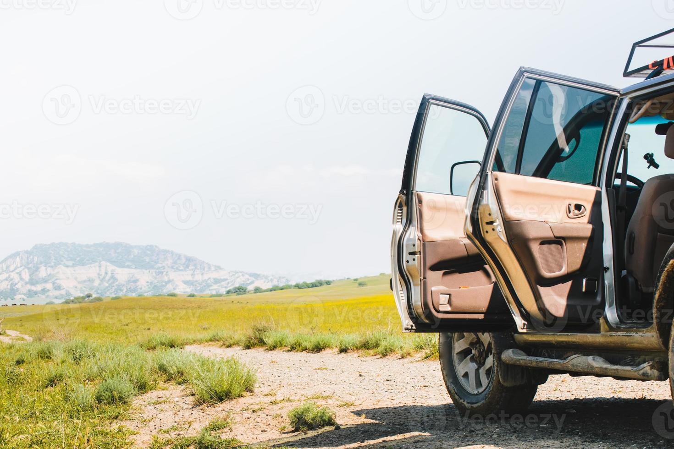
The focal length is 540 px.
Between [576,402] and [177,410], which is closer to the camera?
[576,402]

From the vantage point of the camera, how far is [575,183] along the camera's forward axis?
4207mm

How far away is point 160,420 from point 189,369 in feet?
7.33

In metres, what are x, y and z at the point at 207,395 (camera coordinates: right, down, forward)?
(-1.74, 2.29, 7.21)

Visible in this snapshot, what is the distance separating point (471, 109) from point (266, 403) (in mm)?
4482

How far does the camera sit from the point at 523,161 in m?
4.33

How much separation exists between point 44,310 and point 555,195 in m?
73.5

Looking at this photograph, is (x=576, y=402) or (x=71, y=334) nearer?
(x=576, y=402)

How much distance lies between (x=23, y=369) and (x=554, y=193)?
1233 centimetres

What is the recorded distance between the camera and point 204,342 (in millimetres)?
18641

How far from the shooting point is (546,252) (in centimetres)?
392

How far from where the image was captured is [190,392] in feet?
26.3

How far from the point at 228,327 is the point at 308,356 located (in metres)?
14.7

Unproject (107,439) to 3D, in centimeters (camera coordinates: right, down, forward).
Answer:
(-236, 221, 552)

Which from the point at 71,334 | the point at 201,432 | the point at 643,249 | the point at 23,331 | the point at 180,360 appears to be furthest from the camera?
the point at 23,331

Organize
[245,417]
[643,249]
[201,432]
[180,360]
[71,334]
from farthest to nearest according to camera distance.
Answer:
[71,334], [180,360], [245,417], [201,432], [643,249]

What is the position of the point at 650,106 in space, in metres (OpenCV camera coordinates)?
(2.22, -0.83, 3.80)

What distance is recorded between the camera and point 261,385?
8516mm

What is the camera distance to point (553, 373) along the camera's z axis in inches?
175

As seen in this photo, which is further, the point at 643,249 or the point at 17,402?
the point at 17,402

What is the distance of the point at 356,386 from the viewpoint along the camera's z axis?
8.17 m

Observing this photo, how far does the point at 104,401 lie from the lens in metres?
7.17

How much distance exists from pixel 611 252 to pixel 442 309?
1446mm
